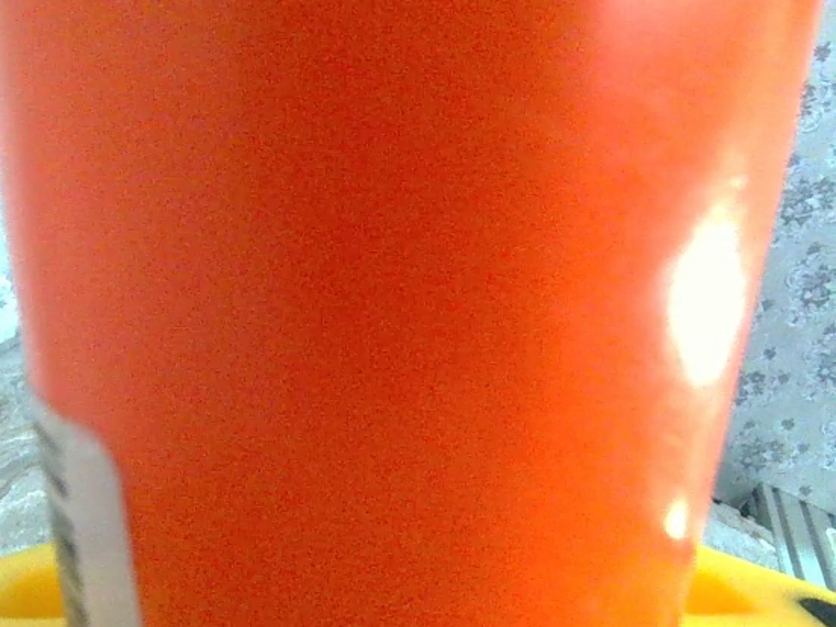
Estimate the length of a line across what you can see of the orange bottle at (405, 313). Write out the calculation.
Physical size ≈ 6.0 cm
Edges: (24, 313), (748, 313)
Apparent size = 748 - 24 = 724 px
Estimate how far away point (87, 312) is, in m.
0.045
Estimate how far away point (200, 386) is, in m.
0.044
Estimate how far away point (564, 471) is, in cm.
4.6
